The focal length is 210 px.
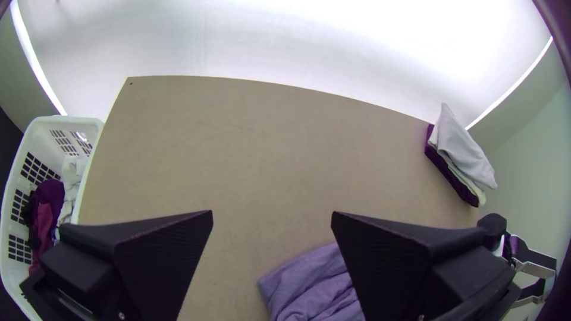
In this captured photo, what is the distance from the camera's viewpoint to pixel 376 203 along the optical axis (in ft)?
1.280

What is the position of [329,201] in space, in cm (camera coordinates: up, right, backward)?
(-7.0, 10.8, -36.9)

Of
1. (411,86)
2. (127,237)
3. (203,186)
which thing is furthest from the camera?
(411,86)

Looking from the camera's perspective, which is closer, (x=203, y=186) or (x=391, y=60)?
(x=203, y=186)

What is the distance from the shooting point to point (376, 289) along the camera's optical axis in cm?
6.0

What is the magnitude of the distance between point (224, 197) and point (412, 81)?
639 millimetres

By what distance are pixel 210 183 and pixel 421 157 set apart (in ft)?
1.880

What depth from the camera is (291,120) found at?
1.413 feet

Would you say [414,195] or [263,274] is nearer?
[263,274]

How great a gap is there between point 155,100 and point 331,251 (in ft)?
1.493

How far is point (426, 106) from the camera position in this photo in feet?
1.987

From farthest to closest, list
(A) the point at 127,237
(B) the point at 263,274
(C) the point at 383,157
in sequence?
(C) the point at 383,157 → (B) the point at 263,274 → (A) the point at 127,237

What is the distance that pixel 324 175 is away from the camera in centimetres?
39.1

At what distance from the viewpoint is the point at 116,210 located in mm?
276

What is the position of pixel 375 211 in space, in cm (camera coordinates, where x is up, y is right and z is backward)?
(-9.8, 21.8, -38.2)

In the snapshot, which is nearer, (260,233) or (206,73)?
(260,233)

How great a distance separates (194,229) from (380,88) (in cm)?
64.9

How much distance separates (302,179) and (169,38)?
430 millimetres

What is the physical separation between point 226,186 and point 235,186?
0.016 metres

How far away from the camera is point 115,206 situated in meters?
0.278

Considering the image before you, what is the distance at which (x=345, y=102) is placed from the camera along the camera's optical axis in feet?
1.634

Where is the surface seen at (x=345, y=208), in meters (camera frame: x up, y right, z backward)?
(-0.085, 0.143, -0.370)

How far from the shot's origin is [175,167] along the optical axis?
334 millimetres
